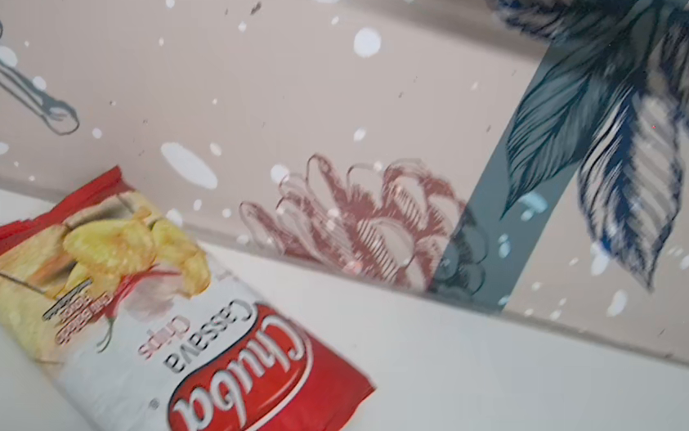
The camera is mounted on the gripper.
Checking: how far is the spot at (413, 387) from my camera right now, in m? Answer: Approximately 0.484 meters.
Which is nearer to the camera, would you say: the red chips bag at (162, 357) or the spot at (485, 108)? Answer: The red chips bag at (162, 357).
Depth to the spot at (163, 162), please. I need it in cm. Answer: Approximately 52.1 centimeters.
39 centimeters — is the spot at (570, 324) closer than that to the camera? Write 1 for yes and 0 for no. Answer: 0
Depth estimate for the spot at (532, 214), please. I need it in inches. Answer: Approximately 24.1 inches.
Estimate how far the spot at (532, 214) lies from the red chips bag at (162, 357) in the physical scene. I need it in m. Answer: Approximately 0.410 meters.
